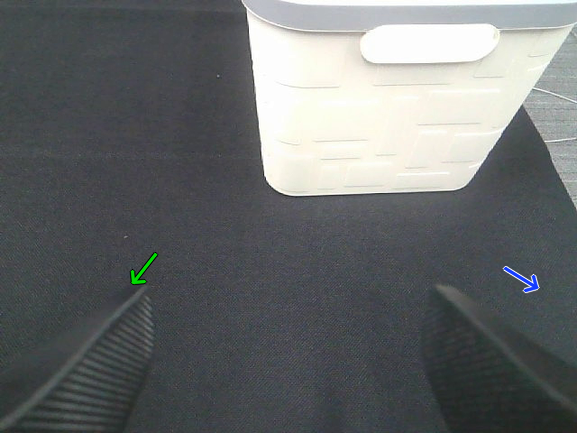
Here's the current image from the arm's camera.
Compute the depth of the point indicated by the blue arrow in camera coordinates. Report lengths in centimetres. 36.7 cm
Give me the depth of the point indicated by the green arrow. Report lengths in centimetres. 35.2 cm
